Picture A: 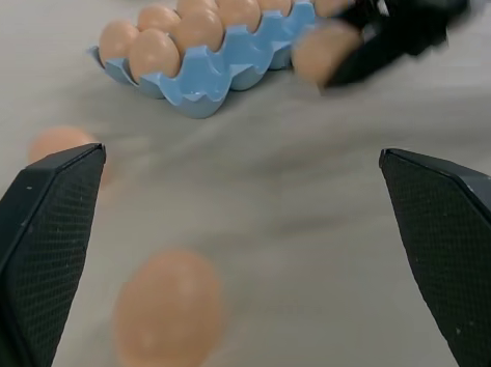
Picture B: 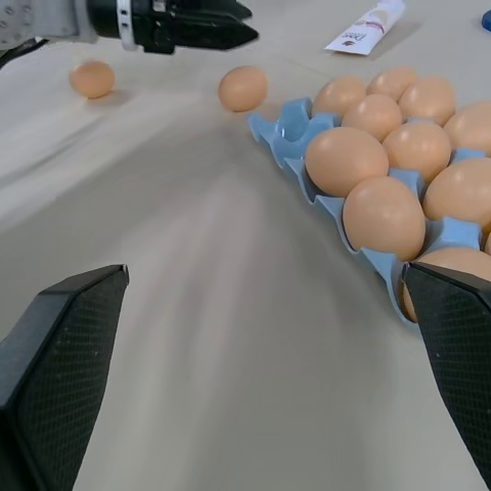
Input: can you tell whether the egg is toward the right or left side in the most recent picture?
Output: right
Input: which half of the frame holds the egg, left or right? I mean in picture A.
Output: left
